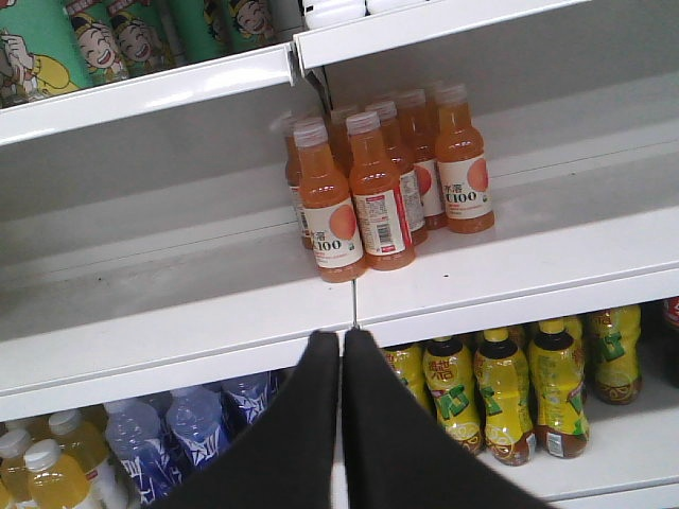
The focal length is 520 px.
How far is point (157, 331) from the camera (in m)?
0.662
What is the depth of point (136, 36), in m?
0.651
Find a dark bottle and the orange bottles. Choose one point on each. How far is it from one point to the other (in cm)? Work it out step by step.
Dark bottle: pixel (671, 350), depth ≈ 76.6 cm
Orange bottles: pixel (366, 191), depth ≈ 63.6 cm
Offset across the image ≈ 49.9 cm
Depth offset = 76.6 - 63.6 = 13.0 cm
Straight-line distance = sqrt(offset across the image^2 + depth offset^2) = sqrt(49.9^2 + 13.0^2) = 51.6 cm
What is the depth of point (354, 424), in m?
0.087
